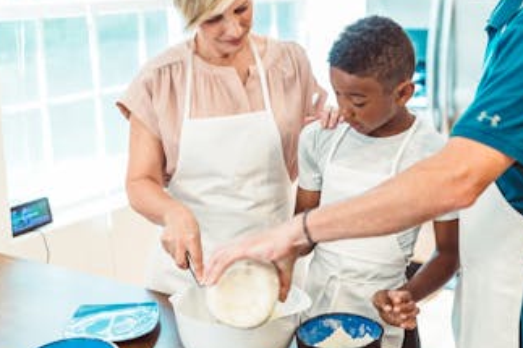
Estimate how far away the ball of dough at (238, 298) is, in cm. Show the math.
Edges: (205, 294), (279, 294)
Real size ≈ 11.5 cm
Apparent size = 279 − 205 = 74 px
Focal length ≈ 790 px
Distance = focal length × real size ÷ apparent size = 790 × 11.5 ÷ 74 = 122.8 cm
